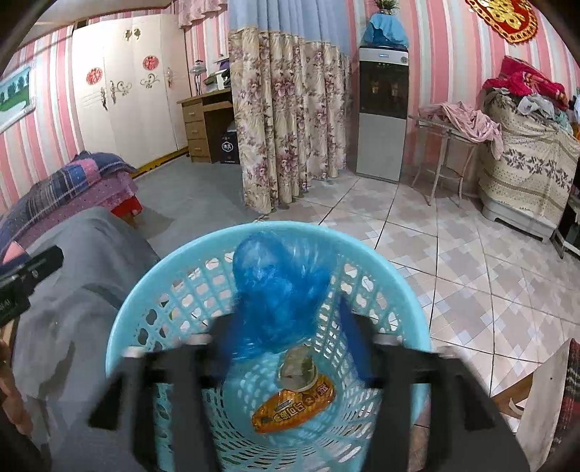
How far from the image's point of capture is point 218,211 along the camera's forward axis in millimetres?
1304

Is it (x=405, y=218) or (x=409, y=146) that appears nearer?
(x=405, y=218)

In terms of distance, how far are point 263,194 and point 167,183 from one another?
4.281 ft

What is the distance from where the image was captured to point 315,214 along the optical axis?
47.56 inches

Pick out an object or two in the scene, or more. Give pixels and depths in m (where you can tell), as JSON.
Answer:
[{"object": "light-blue trash basket", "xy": [152, 291], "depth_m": 0.184}, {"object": "round opened container", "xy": [297, 367], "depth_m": 0.280}, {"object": "crumpled blue plastic bag", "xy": [279, 291]}, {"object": "orange snack wrapper", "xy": [294, 407], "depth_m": 0.261}]

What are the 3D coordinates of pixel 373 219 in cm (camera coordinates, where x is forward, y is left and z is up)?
(115.5, -45.0, 10.4)

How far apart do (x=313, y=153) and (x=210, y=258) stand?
1.203 meters

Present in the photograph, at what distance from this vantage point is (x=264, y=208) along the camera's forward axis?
1121 millimetres

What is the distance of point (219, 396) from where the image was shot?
0.262 meters

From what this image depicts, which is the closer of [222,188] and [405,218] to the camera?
[405,218]

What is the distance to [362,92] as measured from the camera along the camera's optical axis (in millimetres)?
1286

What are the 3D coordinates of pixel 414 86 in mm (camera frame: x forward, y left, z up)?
(1256, -973, 1195)

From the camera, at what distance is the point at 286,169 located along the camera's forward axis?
1.107 m

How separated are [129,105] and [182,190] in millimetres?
1511

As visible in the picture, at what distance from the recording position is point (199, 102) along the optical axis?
1.753m

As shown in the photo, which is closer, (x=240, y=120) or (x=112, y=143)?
(x=240, y=120)

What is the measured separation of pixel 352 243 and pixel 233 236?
0.411 ft

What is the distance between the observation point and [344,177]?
5.241 feet
